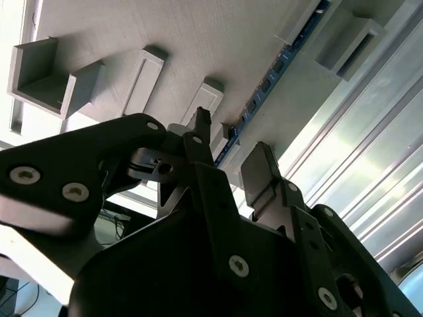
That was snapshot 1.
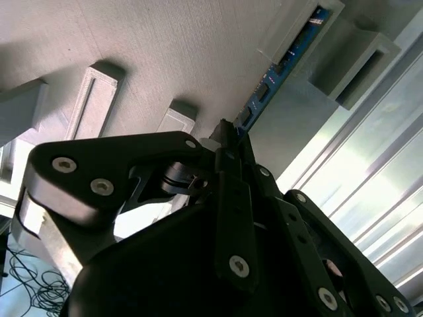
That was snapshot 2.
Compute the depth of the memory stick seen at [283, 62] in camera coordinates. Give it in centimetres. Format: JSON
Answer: {"estimate_cm": 12.4}
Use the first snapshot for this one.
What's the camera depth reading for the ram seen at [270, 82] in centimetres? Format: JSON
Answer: {"estimate_cm": 18.1}
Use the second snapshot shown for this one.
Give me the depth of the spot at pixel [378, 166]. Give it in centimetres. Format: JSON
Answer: {"estimate_cm": 18.7}
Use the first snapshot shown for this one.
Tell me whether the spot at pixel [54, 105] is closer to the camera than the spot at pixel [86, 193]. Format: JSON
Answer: {"estimate": false}
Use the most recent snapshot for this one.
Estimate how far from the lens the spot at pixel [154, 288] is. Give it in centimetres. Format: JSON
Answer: {"estimate_cm": 5.9}
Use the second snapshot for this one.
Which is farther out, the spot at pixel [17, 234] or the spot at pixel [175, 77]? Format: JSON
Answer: {"estimate": "spot at pixel [175, 77]"}
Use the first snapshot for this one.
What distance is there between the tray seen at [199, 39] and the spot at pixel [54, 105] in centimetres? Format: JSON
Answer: {"estimate_cm": 10.7}
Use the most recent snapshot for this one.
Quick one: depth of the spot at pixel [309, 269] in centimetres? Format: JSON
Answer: {"estimate_cm": 7.3}
